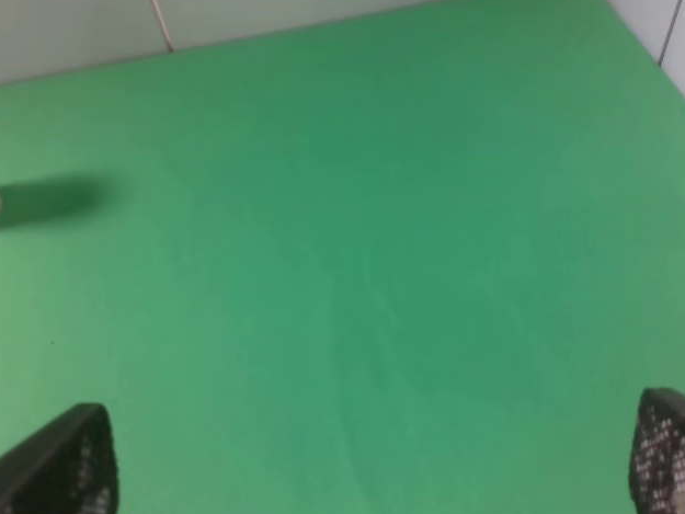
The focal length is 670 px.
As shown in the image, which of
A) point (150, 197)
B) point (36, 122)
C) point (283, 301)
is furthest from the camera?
point (36, 122)

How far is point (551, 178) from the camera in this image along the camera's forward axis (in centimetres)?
50.3

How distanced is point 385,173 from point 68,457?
0.435 meters

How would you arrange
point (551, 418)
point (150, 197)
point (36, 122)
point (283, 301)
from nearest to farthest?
point (551, 418)
point (283, 301)
point (150, 197)
point (36, 122)

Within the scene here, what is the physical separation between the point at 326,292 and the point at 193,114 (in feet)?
0.775

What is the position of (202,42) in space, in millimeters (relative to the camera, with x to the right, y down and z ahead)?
(-136, -209, 654)

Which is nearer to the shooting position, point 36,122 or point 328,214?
point 328,214

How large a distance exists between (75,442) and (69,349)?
1.184ft

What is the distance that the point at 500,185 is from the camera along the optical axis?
0.503m

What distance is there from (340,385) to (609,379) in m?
0.159

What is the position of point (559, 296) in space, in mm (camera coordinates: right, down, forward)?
(141, 26, 434)

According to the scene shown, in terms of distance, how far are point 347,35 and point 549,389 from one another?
40.7 cm

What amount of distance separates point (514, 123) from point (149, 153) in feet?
0.993

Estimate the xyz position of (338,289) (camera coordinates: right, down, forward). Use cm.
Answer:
(-0.3, 2.2, 45.3)

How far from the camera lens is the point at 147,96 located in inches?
24.15

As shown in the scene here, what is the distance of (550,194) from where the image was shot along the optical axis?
0.493 m

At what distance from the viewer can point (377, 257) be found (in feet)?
1.540

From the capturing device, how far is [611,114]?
1.779 feet

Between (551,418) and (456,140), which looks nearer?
(551,418)

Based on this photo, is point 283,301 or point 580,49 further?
point 580,49

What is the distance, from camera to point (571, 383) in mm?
394

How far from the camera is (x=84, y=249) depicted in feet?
1.629

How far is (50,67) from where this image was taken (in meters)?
0.644
